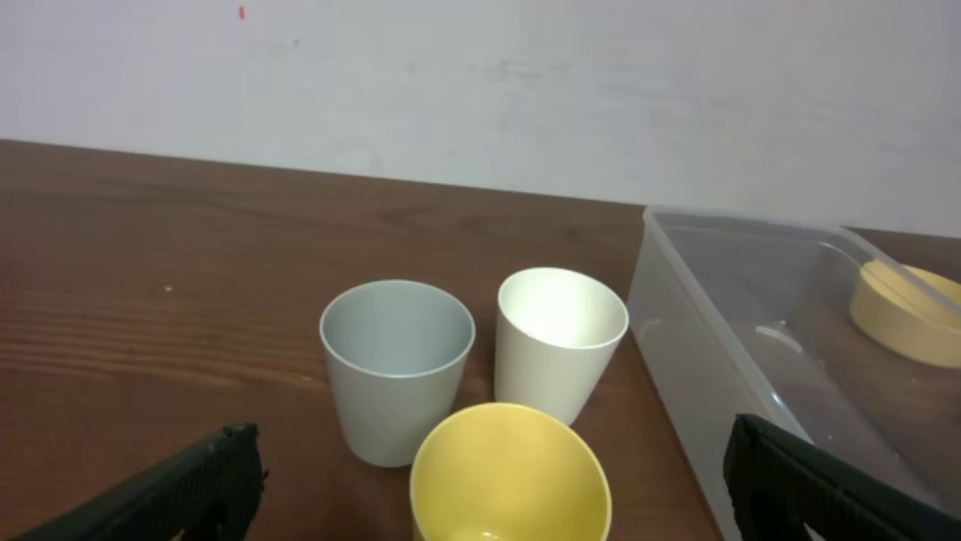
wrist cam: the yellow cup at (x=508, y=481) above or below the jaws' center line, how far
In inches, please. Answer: 4.5 down
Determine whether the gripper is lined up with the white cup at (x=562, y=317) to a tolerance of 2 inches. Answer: No
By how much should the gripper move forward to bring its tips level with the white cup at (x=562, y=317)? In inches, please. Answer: 8.1
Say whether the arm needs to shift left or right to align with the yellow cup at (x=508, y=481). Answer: right
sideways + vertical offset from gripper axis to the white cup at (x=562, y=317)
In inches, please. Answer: 2.0 right, then 3.8 down
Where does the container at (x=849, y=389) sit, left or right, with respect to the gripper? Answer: right
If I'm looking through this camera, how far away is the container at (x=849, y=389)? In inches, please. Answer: 14.4
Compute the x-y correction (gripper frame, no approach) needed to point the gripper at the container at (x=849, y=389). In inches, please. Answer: 10.9 right, then 6.6 down
